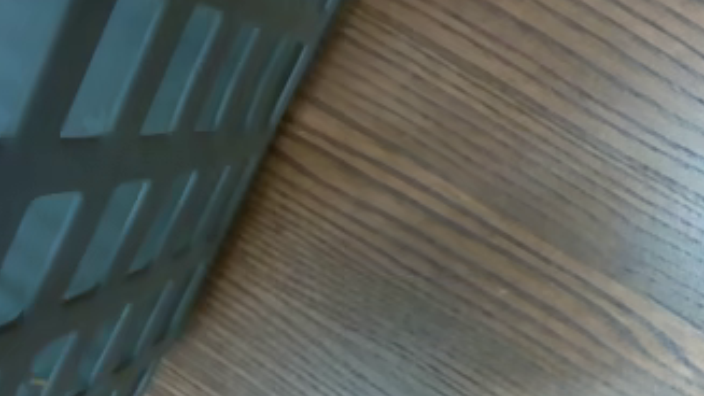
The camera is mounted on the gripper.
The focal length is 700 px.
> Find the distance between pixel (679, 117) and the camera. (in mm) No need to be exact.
224
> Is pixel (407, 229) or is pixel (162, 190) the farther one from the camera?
pixel (407, 229)
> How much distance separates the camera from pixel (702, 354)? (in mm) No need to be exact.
225
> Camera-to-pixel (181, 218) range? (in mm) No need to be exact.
203
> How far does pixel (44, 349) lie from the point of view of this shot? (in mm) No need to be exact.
162
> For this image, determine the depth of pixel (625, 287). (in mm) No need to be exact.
232
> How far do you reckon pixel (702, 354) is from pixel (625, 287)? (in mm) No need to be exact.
37
